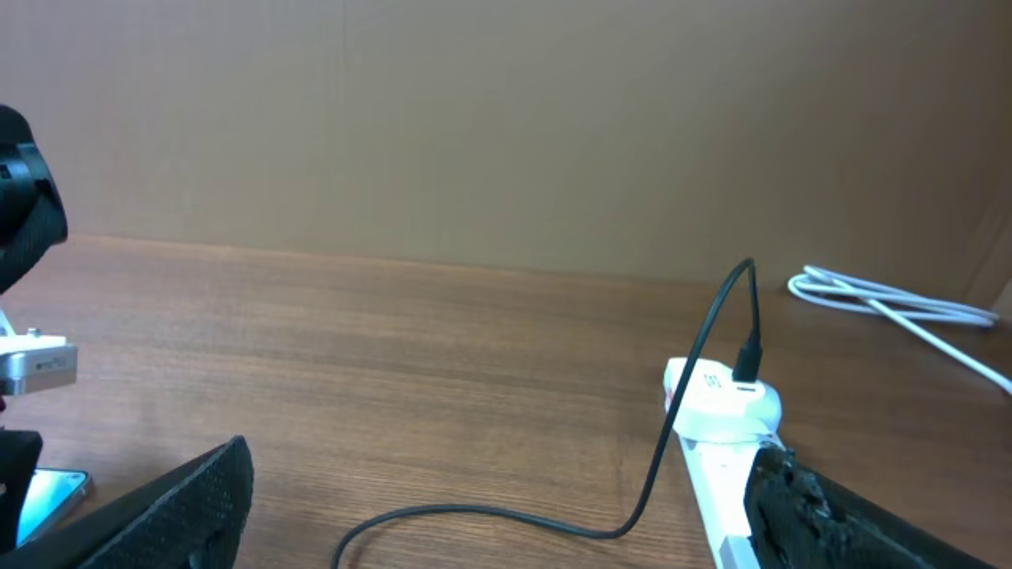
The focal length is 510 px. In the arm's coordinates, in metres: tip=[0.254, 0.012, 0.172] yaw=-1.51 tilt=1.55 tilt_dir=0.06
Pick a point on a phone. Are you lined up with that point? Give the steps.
Phone: at (57, 489)
Spot straight below the gripper: below the picture
Error right in the picture ≈ -0.248 m
Error up in the picture ≈ 0.142 m
Picture right, in the arm's axes = (cos(yaw), sin(yaw)) = (cos(-1.51), sin(-1.51)) = (0.061, -0.998)
Picture up, in the arm's axes = (-sin(yaw), cos(yaw)) = (0.998, 0.061)
Move = error right * picture right + error up * picture up = -0.248 * (0.061, -0.998) + 0.142 * (0.998, 0.061) = (0.127, 0.256) m
Target = tip + move = (0.254, 0.012) + (0.127, 0.256) = (0.381, 0.268) m
Length of the move = sqrt(0.127^2 + 0.256^2) = 0.286 m
Lined up (within 0.02 m)? 0.286 >= 0.02, so no
